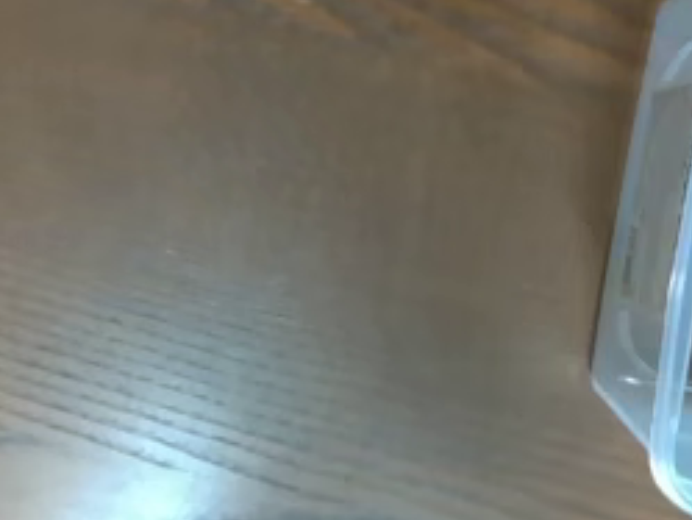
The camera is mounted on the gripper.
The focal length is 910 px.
Prompt: In the actual world, the spot at pixel [254, 318] is how far from the spot at pixel [529, 40]? Report lengths in cm. Round it.
Response: 15 centimetres

Prompt: distance camera the spot at pixel [529, 40]
Report lengths in cm. Round it.
Response: 35 centimetres

Prompt: The spot at pixel [484, 393] from the spot at pixel [521, 337], distance? Report lengths in cm. Round it.
Response: 3 centimetres

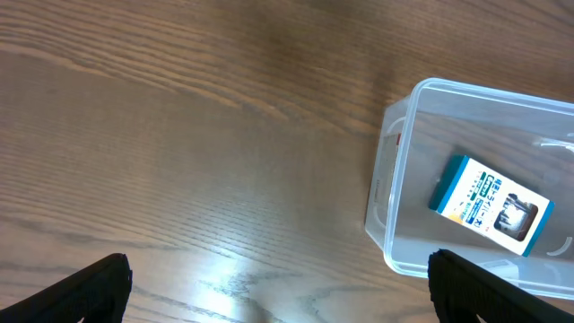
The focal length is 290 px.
Prompt: In the actual world, the spot at pixel [35, 215] is how far from the spot at pixel [100, 166]? Report lengths in cm. Round it.
Response: 9 centimetres

Prompt: distance camera the spot at pixel [86, 193]
Report lengths in cm. Round it.
Response: 34 centimetres

Prompt: The spot at pixel [481, 28] from the spot at pixel [90, 281], distance? Report lengths in cm. Round it.
Response: 47 centimetres

